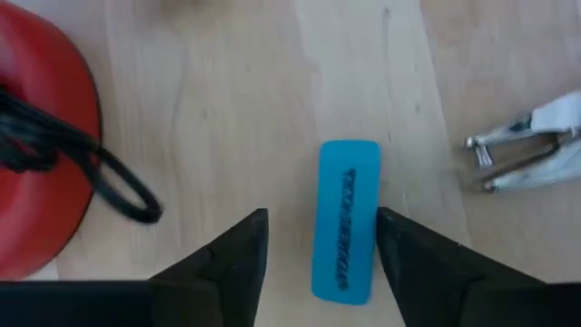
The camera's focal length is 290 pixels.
the blue block near 346,218 distance from the point at 468,42	7.6 centimeters.
the point at 498,57 camera depth	10.1 centimeters.
depth diff the point at 55,221 - the point at 468,42	2.5 centimeters.
the blue block near 346,218 range from camera	10.4 centimeters.
